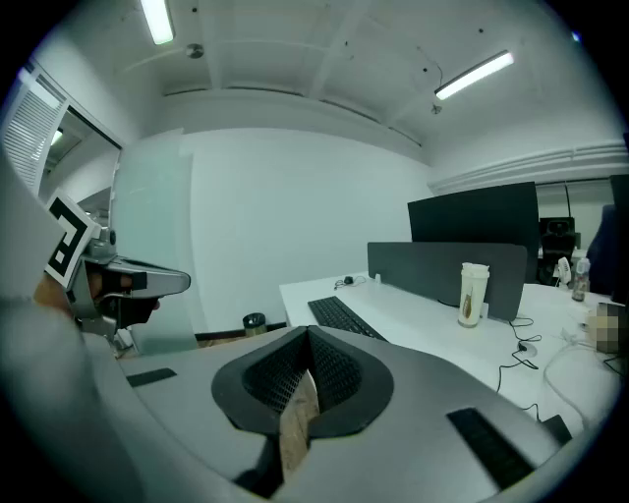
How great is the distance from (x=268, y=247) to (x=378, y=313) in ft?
4.43

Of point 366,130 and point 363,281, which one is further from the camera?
point 366,130

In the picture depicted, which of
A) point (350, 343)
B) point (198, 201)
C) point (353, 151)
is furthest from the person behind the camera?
point (353, 151)

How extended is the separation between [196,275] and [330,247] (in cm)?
159.1

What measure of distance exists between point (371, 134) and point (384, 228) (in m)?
1.77

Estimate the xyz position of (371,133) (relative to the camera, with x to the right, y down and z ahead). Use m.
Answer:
(1.058, -2.132, 2.164)

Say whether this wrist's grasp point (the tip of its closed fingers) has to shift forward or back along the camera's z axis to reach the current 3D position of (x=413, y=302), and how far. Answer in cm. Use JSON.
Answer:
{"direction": "forward", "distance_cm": 45.2}

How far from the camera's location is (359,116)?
6.931 ft

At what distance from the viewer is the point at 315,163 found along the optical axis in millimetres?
1789

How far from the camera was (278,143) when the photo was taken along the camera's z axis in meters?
1.65

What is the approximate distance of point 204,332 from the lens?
136.0 cm

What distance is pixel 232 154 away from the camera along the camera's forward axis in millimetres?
1477

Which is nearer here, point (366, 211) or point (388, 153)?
point (366, 211)

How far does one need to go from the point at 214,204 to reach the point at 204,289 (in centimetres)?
93.4

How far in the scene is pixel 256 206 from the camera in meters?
1.57

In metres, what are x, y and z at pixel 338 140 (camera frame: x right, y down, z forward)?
(0.393, -1.649, 1.907)

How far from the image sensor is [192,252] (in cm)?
135.6

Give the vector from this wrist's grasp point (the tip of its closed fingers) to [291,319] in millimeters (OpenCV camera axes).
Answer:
(-72, 207, 424)

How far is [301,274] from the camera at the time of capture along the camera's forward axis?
1716 mm

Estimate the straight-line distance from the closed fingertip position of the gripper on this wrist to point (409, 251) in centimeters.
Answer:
71.5

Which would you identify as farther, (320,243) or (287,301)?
(320,243)

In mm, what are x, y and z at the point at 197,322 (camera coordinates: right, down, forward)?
(-1305, 812, 1341)

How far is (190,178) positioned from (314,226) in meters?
1.60

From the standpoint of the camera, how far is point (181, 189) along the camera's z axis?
51.17 inches

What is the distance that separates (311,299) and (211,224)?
1397mm

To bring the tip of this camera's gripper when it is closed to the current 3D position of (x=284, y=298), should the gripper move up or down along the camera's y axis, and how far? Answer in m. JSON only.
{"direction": "down", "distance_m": 0.198}

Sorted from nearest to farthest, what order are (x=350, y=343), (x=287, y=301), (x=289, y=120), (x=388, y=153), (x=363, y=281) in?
(x=350, y=343), (x=287, y=301), (x=363, y=281), (x=289, y=120), (x=388, y=153)
